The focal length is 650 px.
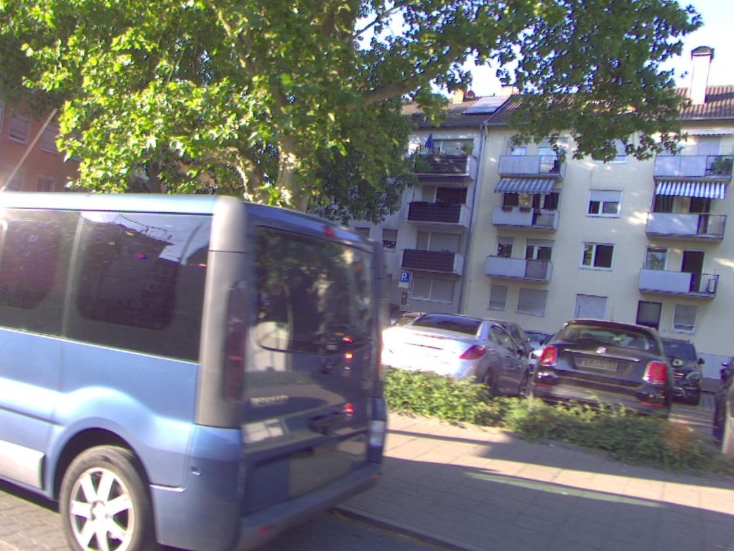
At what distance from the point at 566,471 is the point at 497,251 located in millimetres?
32805

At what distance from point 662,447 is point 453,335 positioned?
350 cm

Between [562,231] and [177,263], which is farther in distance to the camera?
[562,231]

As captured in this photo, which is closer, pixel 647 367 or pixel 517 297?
pixel 647 367

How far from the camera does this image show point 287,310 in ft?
10.6

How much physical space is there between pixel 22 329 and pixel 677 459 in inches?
264

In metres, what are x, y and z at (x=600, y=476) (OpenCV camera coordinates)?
(2.31, 1.94, 6.63)

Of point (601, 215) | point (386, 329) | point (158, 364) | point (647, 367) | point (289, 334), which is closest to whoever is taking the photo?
point (158, 364)

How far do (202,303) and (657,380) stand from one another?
24.0ft

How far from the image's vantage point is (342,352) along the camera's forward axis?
365cm

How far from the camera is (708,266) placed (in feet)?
112

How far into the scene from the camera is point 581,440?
7696mm

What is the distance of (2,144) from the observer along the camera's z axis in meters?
33.8

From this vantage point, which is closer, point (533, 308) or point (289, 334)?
point (289, 334)

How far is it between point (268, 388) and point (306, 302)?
0.50 meters

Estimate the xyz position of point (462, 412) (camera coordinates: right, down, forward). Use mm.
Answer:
(1173, 1648, 8125)

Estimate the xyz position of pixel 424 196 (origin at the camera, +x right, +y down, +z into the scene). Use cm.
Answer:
(346, -469, 4105)

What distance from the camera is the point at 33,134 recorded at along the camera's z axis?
35.5 metres

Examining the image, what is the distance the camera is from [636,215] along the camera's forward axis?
3588cm

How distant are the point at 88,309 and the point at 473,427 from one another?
5.67 meters

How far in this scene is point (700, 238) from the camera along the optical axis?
3339 cm

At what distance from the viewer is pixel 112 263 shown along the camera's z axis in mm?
3516

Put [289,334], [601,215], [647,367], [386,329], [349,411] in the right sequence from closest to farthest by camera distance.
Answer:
[289,334], [349,411], [386,329], [647,367], [601,215]
